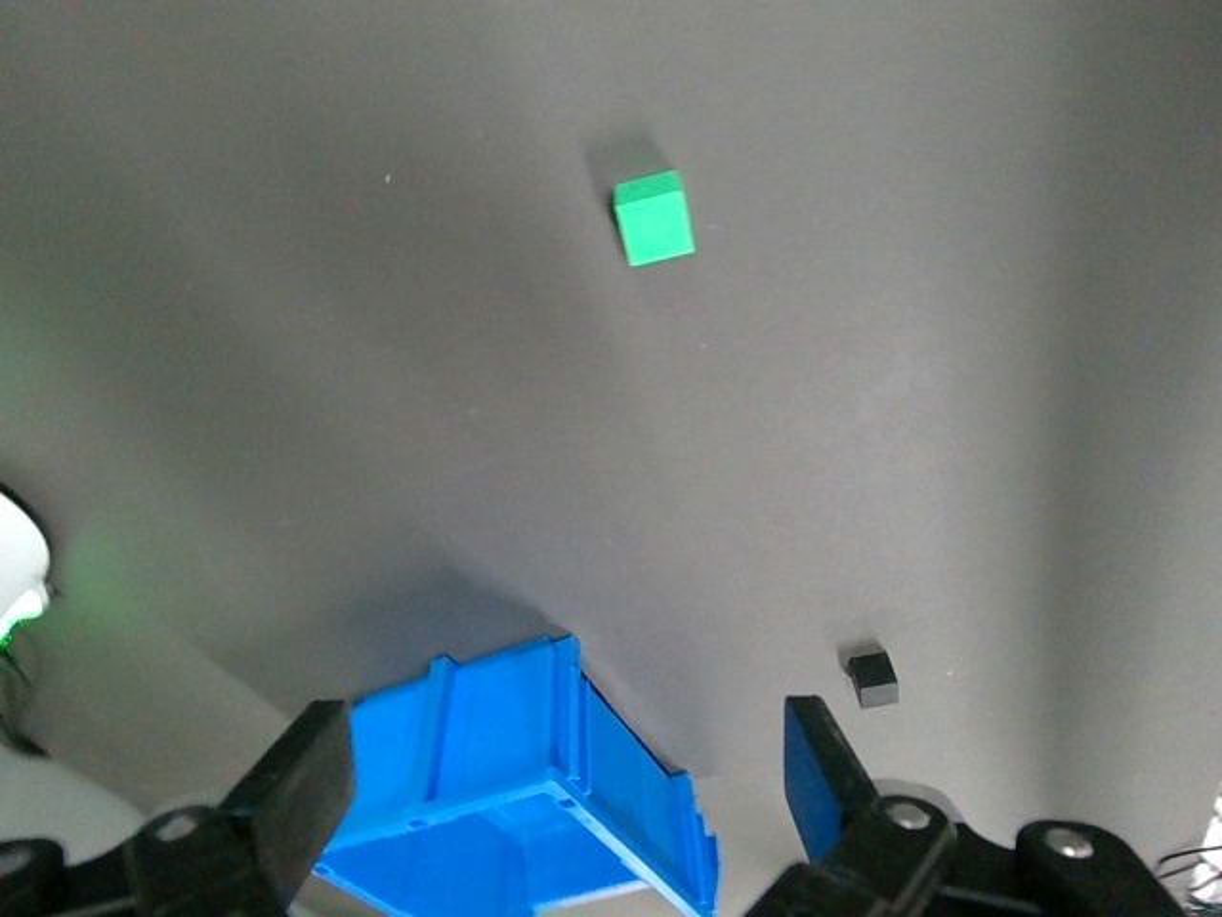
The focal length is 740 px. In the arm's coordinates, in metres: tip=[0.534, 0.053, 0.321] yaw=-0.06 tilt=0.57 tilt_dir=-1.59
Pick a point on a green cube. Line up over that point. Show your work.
Green cube: pixel (652, 216)
Where the gripper would land: (580, 224)
Gap right in the image ≈ 0.039 m
Gap up in the image ≈ 0.014 m
Image right, in the arm's axes = (cos(yaw), sin(yaw)) = (cos(-0.06), sin(-0.06)) = (0.998, -0.060)
Image up, in the arm's axes = (-sin(yaw), cos(yaw)) = (0.060, 0.998)
Move = gap right · image right + gap up · image up = 0.039 · (0.998, -0.060) + 0.014 · (0.060, 0.998) = (0.040, 0.012) m
Target = tip + move = (0.534, 0.053) + (0.040, 0.012) = (0.574, 0.065) m
Distance to move = √(0.040² + 0.012²) = 0.042 m
Lined up before the move (within 0.02 m)? 0.042 ≥ 0.02, so no
